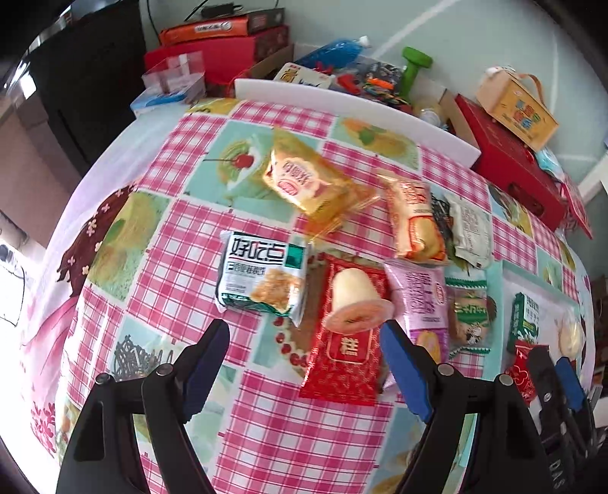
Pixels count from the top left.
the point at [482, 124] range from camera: 12 in
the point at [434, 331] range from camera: 6 in
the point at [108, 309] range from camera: 6 in
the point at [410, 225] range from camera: 7 in
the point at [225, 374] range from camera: 6 in
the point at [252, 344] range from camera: 7 in
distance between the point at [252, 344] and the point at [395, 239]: 6 in
